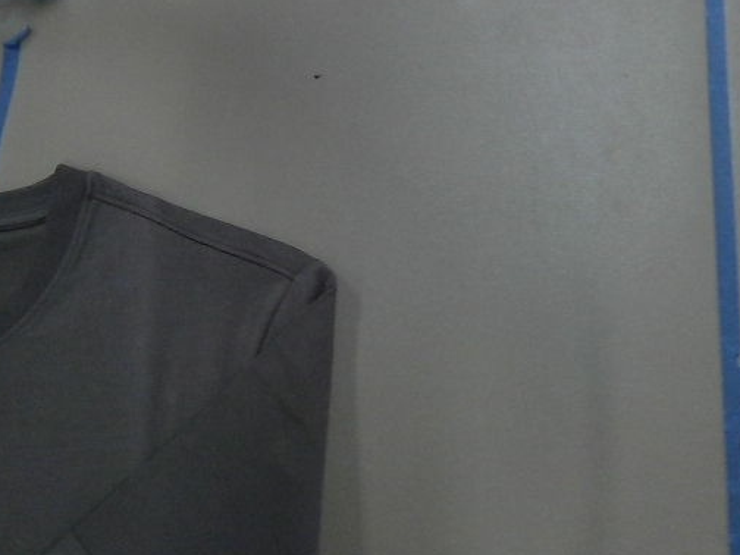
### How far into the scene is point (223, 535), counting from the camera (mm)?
328 millimeters.

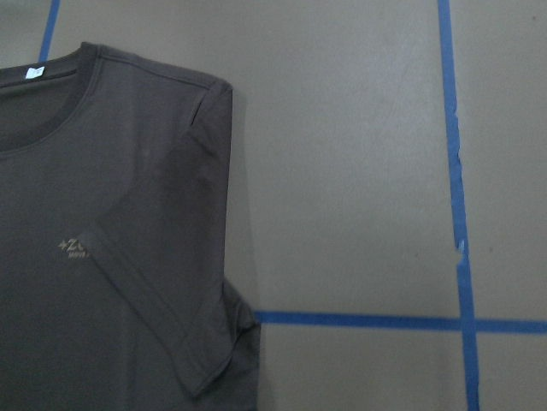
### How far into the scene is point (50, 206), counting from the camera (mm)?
366 millimeters.

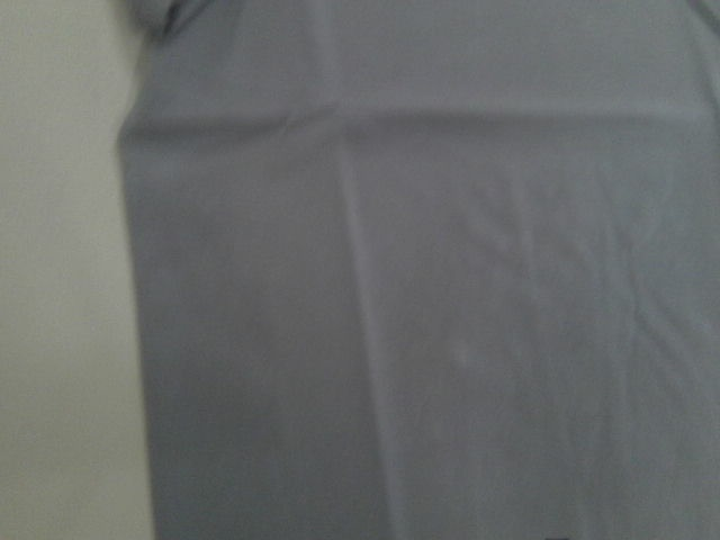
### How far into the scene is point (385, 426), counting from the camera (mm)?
257 millimeters.

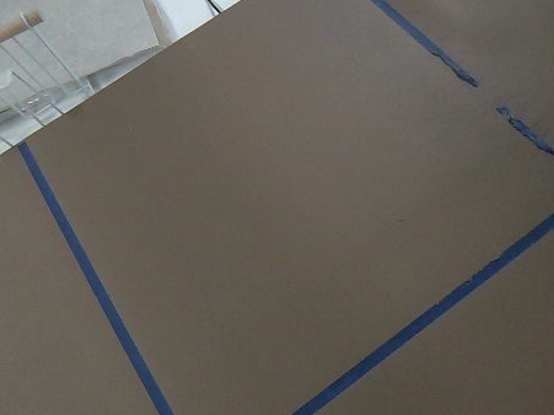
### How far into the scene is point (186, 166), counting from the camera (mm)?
572 millimeters.

